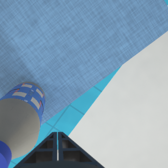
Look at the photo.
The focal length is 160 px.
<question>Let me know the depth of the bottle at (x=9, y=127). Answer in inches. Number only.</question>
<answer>5.7</answer>
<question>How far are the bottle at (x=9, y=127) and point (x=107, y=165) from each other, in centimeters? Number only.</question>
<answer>145.7</answer>
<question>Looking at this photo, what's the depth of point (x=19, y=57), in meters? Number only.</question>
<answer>0.272</answer>
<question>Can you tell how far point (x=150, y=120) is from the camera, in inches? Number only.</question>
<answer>55.1</answer>
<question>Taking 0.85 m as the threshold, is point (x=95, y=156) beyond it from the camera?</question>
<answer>Yes</answer>
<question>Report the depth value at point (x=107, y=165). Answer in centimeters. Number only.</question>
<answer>142.1</answer>
